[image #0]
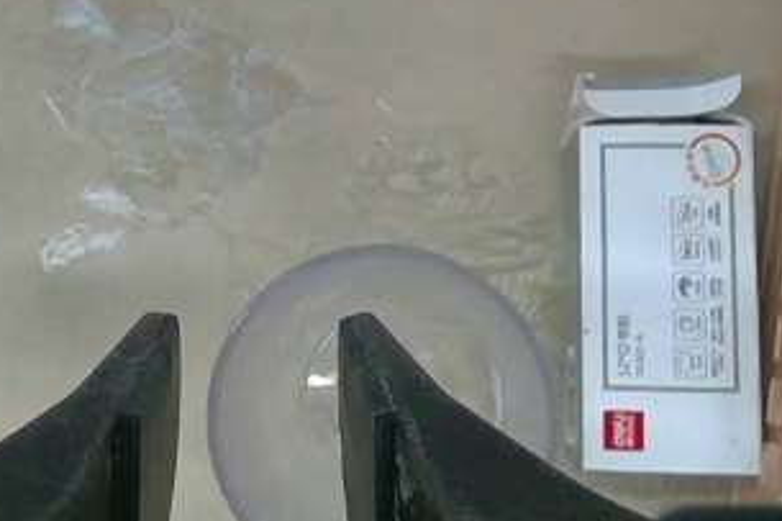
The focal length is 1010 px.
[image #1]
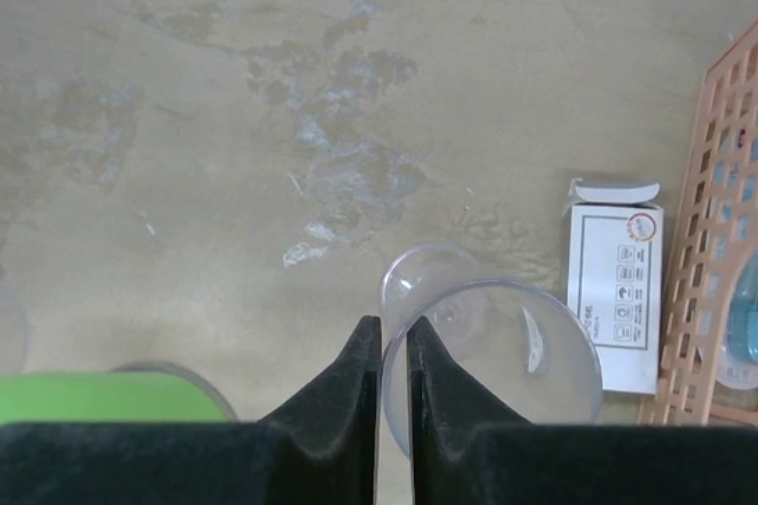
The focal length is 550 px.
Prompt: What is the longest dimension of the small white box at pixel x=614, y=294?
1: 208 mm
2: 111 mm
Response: 2

